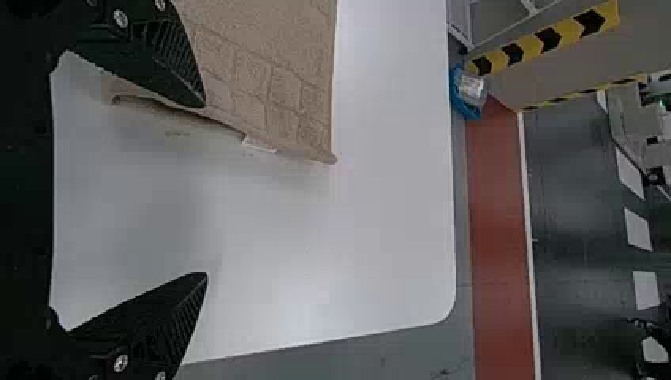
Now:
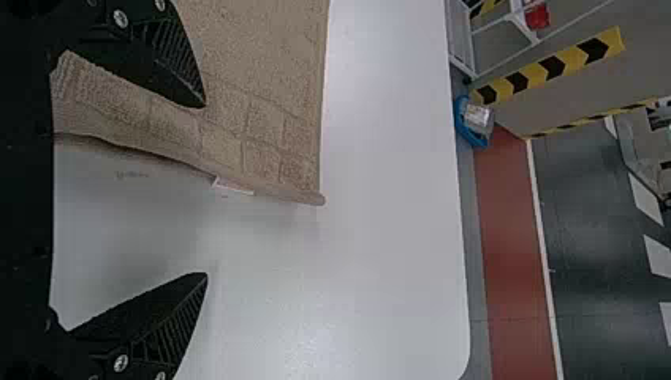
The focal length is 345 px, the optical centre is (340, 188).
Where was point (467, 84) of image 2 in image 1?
[463, 55]
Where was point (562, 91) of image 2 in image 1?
[556, 64]
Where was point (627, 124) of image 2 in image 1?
[618, 99]
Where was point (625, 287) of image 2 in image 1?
[602, 256]
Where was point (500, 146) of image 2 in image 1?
[493, 118]
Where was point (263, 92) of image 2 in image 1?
[282, 62]
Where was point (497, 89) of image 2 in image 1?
[492, 60]
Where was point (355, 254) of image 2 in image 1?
[359, 208]
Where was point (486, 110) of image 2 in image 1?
[480, 81]
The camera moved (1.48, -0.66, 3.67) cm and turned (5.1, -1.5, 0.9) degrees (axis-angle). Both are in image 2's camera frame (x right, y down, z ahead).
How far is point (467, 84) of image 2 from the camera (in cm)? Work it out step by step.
Same point in image 1: (463, 55)
Lens distortion: small
With the camera's turn undone = (463, 55) rotated by (-5.1, 1.5, -0.9) degrees = (468, 86)
Disparity in y = 86 - 84 = 2 px, too small to triangulate
Depth by eye ~ 225.8 cm
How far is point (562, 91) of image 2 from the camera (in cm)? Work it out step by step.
Same point in image 1: (556, 64)
Lens distortion: small
With the camera's turn undone = (556, 64) rotated by (-5.1, 1.5, -0.9) degrees = (561, 93)
Disparity in y = 93 - 91 = 2 px, too small to triangulate
Depth by eye ~ 203.4 cm
